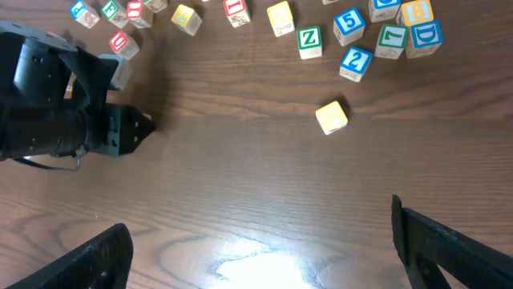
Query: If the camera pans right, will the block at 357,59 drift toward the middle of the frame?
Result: yes
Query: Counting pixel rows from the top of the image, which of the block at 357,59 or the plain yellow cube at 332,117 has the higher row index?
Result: the plain yellow cube
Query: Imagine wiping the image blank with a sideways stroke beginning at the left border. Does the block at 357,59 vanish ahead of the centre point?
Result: no
